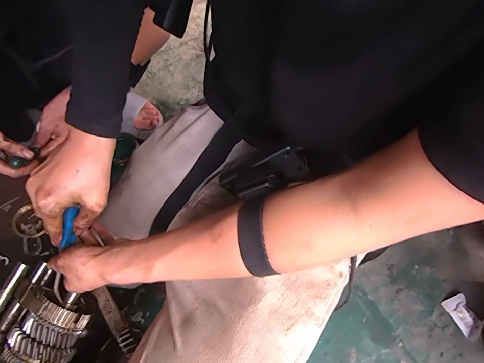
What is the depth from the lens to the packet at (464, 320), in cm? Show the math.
Opposite edges: (448, 297), (479, 337)
True size across the line of sight ≈ 9.7 cm
Apparent size = √((479 − 448)² + (337 − 297)²) = 51 px
Focal length ≈ 290 px
Distance = focal length × true size / apparent size = 290 × 9.7 / 51 = 55.2 cm
